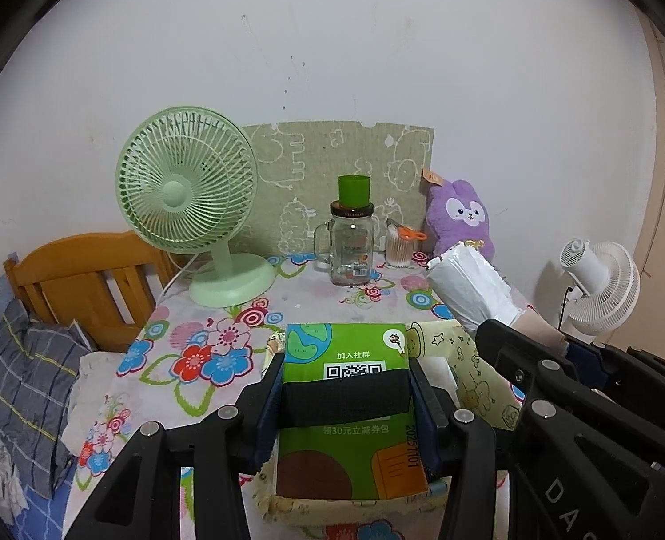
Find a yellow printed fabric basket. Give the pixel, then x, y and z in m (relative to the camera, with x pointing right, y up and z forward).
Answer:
(483, 376), at (0.131, -0.091, 0.199)

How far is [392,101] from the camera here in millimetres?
456

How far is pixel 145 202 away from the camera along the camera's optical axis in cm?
29.9

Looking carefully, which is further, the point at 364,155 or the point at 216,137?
the point at 364,155

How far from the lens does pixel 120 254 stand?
0.521 meters

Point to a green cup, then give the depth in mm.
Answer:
(354, 192), 416 mm

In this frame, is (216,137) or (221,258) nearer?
(216,137)

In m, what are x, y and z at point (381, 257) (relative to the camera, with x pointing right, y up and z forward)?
(0.104, 0.026, 0.576)

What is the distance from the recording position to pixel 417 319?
397 millimetres

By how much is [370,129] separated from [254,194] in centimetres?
28.3

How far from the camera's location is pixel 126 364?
30.4cm

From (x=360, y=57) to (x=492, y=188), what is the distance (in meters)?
0.414

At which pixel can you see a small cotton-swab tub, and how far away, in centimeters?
(401, 247), 52.0 centimeters

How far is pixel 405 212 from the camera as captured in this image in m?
0.573

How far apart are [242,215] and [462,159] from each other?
1.523ft

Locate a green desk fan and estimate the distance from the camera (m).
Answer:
(185, 203), 0.305 m

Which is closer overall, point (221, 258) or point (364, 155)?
point (221, 258)

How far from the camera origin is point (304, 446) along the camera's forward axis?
78 millimetres

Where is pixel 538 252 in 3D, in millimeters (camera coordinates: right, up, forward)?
(602, 63, 637)

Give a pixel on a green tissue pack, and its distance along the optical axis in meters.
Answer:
[345,345], 0.104 meters

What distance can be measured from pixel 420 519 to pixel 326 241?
0.521 meters

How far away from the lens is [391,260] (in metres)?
0.547
